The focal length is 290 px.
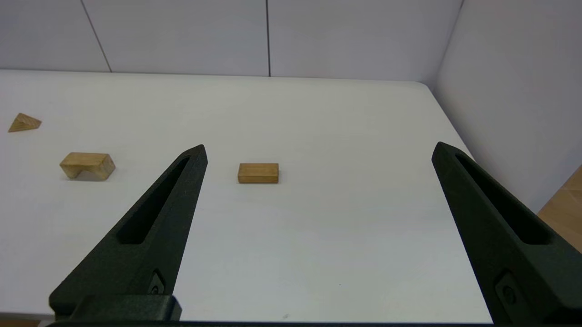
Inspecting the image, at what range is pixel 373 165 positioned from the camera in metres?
0.427

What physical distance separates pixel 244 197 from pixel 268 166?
55mm

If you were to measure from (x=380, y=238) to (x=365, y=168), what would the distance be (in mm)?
117

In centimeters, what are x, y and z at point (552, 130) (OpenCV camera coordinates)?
(31.0, -4.2, 34.6)

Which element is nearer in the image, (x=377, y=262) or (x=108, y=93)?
(x=377, y=262)

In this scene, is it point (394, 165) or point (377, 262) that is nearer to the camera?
point (377, 262)

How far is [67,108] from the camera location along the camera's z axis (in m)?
0.535

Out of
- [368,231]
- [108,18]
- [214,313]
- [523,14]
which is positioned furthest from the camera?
[108,18]

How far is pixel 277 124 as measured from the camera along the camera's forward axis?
0.500 m

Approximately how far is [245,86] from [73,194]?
35.5 cm

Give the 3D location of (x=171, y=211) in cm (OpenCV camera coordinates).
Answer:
(-3.5, 1.4, 8.6)

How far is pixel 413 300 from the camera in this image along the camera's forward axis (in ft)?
0.930

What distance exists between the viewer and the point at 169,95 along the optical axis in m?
0.573

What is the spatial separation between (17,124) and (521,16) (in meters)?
0.788

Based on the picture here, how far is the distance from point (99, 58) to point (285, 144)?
0.481m

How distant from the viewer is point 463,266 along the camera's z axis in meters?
0.311

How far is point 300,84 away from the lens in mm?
611

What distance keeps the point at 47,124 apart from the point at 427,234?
0.614 m

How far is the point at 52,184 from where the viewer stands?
39.3cm

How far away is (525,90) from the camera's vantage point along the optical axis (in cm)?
38.6

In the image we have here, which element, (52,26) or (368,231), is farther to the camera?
(52,26)

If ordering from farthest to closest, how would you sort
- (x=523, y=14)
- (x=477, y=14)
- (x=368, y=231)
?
(x=477, y=14) > (x=523, y=14) > (x=368, y=231)

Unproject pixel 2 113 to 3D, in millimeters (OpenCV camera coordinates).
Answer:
(-519, -94, 524)
